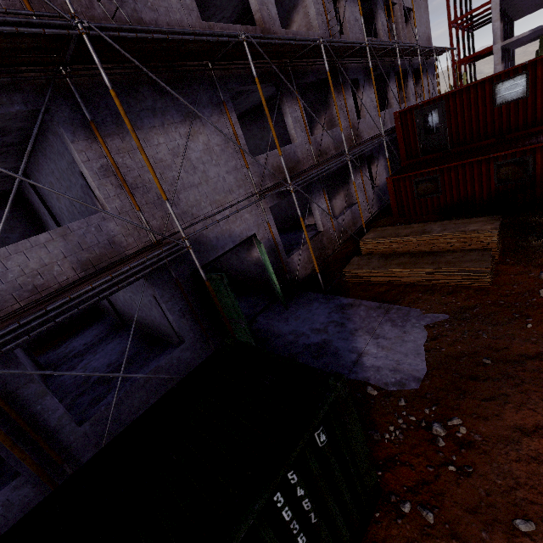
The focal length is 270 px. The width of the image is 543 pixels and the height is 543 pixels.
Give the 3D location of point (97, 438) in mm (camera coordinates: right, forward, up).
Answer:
(-4029, 6273, -3852)

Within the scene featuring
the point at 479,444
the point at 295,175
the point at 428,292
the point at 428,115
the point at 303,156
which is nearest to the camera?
the point at 479,444

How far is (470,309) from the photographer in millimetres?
7211

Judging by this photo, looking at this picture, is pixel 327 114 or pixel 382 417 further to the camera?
pixel 327 114

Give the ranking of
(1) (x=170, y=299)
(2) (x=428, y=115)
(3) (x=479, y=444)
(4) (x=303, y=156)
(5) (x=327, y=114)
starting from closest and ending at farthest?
(3) (x=479, y=444)
(1) (x=170, y=299)
(4) (x=303, y=156)
(2) (x=428, y=115)
(5) (x=327, y=114)

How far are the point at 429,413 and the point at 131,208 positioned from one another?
792 cm

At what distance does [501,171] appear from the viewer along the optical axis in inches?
407

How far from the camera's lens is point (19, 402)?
5.33m

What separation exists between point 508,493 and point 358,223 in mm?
12862

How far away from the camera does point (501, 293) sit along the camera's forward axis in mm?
7355

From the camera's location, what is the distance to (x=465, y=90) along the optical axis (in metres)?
11.7

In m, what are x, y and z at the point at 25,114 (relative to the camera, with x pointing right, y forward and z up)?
(-4.99, 5.52, 3.18)

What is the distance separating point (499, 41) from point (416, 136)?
2930cm

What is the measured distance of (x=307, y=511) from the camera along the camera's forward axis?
299 centimetres

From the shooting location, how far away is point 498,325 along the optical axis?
6402 millimetres

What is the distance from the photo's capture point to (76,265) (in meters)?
5.96

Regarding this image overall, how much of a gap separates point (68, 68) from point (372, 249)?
10.3 m

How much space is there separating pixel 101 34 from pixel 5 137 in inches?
199

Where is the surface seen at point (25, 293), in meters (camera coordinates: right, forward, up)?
(-4.86, 5.37, -0.43)

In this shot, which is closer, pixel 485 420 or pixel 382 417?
pixel 485 420

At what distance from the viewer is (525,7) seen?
3669cm

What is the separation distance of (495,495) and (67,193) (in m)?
12.7
